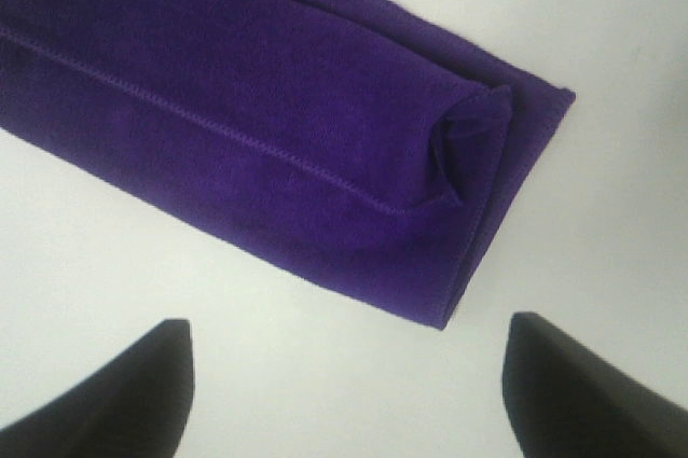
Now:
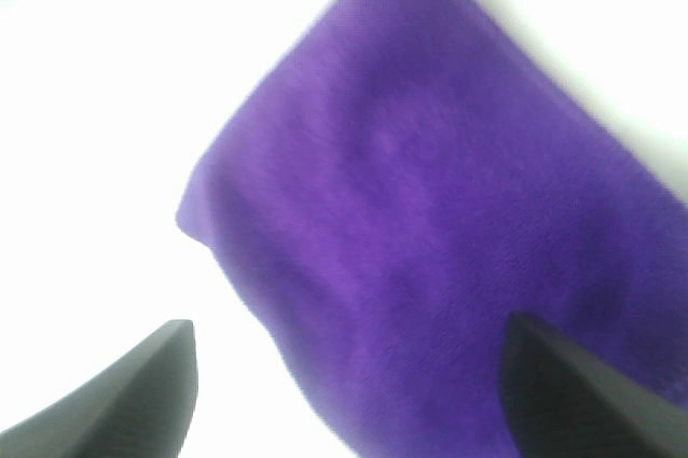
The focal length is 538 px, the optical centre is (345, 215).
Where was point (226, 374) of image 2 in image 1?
[171, 285]
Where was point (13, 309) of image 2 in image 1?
out of view
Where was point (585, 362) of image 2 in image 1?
on the gripper
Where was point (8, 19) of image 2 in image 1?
out of view
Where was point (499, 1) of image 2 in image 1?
out of view
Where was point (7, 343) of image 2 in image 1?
out of view
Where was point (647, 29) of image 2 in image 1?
out of view
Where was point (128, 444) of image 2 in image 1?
on the gripper
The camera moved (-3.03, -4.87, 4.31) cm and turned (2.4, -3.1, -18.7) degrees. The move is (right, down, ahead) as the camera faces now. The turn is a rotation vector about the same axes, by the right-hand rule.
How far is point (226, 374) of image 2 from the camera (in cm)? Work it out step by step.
Match in image 1: (171, 285)
Lens distortion: small
With the camera's turn undone = (171, 285) rotated by (-2.4, 3.1, 18.7) degrees = (185, 252)
Shift in y = 252 - 374 = -122 px
Pixels from centre = 252 - 215 = 37 px
Depth = (focal length · move down - pixels from centre · move ahead) / shift = (538 · (-4.87) - 37 · 4.31) / (-122) = (-2620.06 - 159.47) / (-122) = -2779.53 / (-122) = 22.8 cm
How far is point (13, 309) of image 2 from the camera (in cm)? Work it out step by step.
Match in image 1: out of view, so can't triangulate
Depth by eye ≈ 26.8 cm
